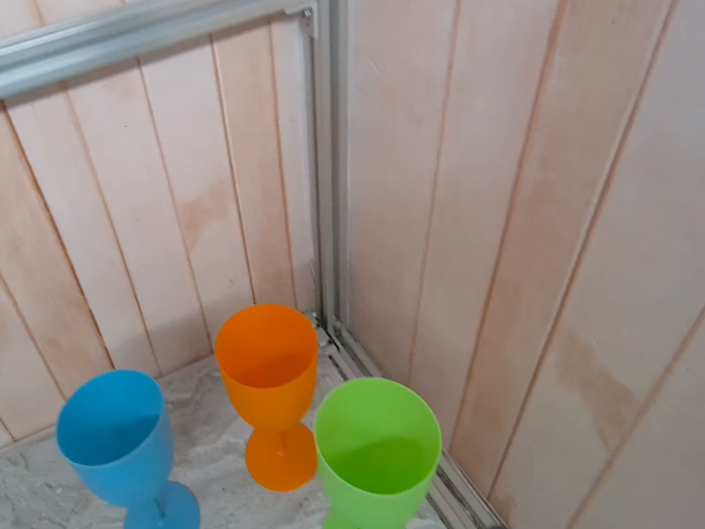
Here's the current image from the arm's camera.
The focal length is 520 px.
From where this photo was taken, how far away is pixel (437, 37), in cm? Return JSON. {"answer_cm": 39}
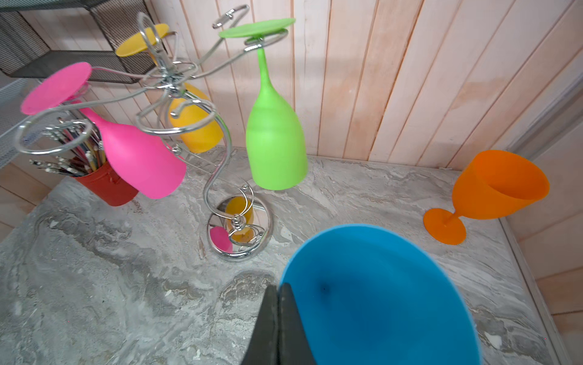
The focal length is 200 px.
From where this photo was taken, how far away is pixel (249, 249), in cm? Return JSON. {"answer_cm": 41}
